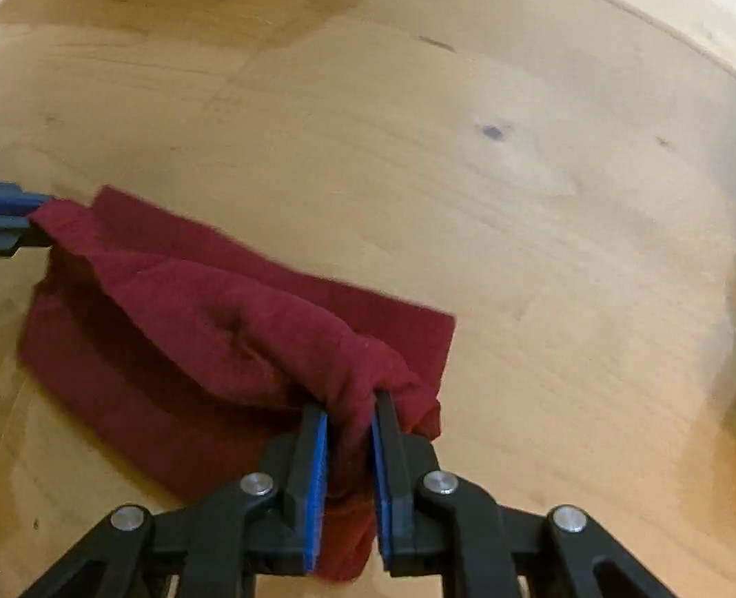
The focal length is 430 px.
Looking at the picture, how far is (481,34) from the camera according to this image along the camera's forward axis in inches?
8.72

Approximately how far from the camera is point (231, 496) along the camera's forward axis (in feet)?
0.236

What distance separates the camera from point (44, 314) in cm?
18.4

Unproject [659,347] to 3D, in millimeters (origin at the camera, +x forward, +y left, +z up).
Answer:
(162, -134, -22)

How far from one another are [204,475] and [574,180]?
0.710 ft

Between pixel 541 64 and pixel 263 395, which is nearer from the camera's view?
pixel 263 395

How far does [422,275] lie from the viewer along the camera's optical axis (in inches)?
7.24

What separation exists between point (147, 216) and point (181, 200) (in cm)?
2.8

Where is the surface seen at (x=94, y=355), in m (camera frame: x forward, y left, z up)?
(0.175, 0.132, -0.028)

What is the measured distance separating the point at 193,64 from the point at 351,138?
0.139 metres

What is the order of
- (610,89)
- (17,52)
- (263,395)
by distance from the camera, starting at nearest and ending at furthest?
(263,395)
(610,89)
(17,52)

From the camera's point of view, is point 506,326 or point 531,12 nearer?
point 506,326

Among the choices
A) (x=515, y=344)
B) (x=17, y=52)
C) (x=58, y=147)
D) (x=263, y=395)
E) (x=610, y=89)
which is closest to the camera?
(x=263, y=395)

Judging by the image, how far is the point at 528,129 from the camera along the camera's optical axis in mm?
199

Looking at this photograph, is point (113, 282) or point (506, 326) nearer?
point (113, 282)

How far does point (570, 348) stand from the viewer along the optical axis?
0.168m

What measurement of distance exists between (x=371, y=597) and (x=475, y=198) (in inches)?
7.20

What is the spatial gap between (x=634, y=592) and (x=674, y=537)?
0.145 m

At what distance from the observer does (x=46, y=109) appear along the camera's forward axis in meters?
0.259

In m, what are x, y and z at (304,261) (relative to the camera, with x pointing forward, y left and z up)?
(0.191, 0.029, 0.017)

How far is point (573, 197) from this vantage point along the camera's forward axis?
7.34 inches

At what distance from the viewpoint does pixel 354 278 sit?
0.187 meters

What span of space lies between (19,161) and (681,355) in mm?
455
